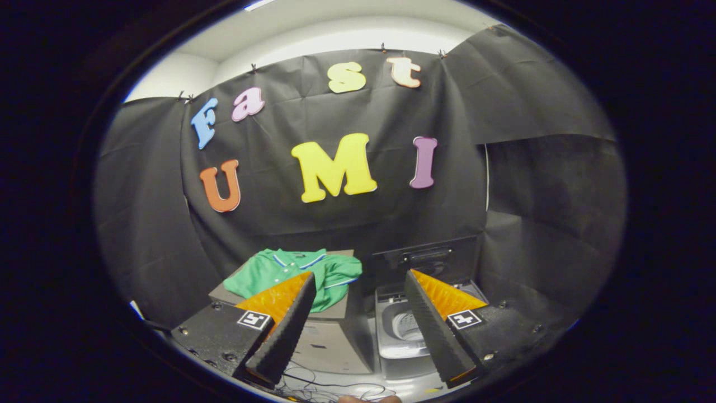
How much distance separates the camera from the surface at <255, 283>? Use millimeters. 343 millimeters.
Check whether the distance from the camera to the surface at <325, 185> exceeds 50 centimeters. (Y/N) Y.
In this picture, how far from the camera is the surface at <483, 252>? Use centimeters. 79.6 centimeters.
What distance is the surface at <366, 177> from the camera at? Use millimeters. 806 millimeters.
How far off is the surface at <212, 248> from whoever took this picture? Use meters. 0.816 meters.
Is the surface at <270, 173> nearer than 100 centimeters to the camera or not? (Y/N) Y.
